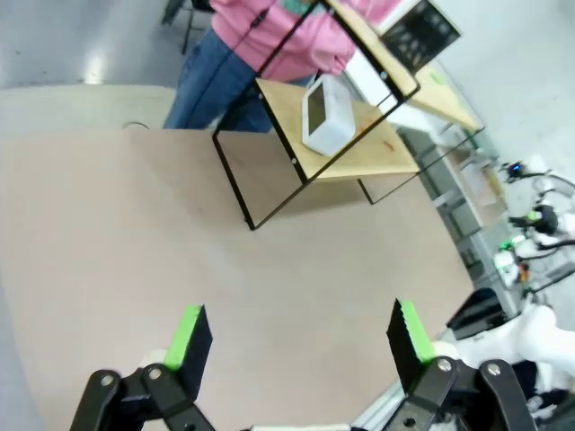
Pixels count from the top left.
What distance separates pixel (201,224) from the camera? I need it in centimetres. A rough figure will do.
51 cm
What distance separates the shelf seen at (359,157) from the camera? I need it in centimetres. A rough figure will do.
58 cm
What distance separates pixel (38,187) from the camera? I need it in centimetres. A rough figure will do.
36 cm
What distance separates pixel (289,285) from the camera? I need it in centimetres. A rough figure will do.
55 cm
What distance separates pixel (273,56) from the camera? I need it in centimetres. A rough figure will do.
47 cm
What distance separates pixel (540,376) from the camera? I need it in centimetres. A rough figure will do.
159 cm
